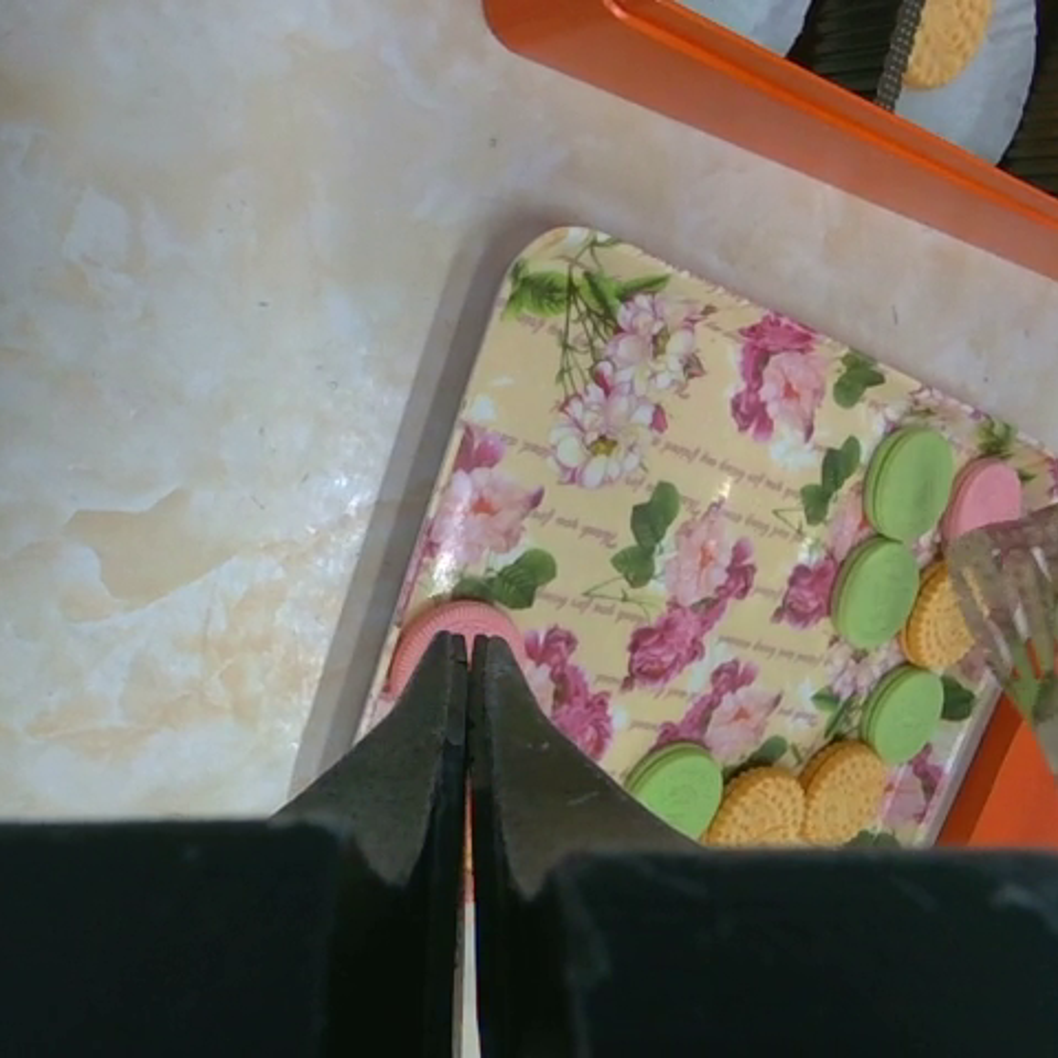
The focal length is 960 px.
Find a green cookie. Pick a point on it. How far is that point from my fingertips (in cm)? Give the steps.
Where the fingertips would meet: at (469, 653), depth: about 14.9 cm
Green cookie: at (878, 583), depth: about 37.6 cm
Forward = object depth - fingertip depth = 37.6 - 14.9 = 22.7 cm
Right of the fingertips: about 16.2 cm
Down from the fingertips: about 0.2 cm
Total distance = sqrt(forward^2 + right^2 + down^2) = sqrt(22.7^2 + 16.2^2 + 0.2^2) = 27.9 cm
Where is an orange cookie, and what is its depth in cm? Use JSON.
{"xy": [761, 803], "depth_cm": 37.4}
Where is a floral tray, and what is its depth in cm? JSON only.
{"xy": [644, 516], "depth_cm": 31.9}
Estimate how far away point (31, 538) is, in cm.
23.5
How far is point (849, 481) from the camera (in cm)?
36.3
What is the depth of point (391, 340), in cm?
26.6
